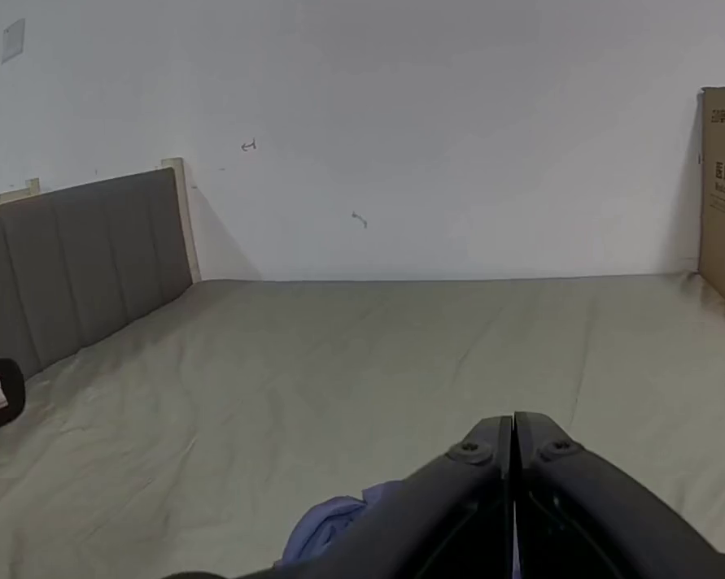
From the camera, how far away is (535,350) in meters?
0.769

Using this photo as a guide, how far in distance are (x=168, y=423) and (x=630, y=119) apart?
1.157m

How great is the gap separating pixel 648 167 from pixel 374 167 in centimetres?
71.2

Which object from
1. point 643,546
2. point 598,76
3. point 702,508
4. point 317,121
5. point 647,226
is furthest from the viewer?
point 317,121

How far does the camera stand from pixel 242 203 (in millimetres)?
1373

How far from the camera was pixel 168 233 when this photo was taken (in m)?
1.342

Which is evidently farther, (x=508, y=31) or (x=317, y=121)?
(x=317, y=121)

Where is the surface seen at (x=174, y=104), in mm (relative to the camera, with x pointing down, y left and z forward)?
(-541, 631, 1356)

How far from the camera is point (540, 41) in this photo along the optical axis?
0.938 metres

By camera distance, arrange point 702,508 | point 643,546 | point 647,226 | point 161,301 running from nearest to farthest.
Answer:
1. point 643,546
2. point 702,508
3. point 647,226
4. point 161,301

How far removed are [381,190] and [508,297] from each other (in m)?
0.439

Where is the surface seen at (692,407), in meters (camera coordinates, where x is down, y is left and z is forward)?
(0.183, -0.437, 0.514)

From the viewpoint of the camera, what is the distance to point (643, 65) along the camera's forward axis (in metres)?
0.866

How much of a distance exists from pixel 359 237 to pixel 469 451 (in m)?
1.199

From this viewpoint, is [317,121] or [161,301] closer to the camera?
[317,121]

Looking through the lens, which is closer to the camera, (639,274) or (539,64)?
(539,64)

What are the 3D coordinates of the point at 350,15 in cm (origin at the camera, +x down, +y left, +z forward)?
(-69.8, 7.4, 108.1)

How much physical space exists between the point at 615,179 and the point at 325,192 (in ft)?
2.534

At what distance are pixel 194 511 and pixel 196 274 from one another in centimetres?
106.8

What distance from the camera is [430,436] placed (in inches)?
23.79

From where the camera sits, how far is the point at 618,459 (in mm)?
471

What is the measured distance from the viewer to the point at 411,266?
4.112 ft

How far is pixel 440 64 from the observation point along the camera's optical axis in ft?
3.429
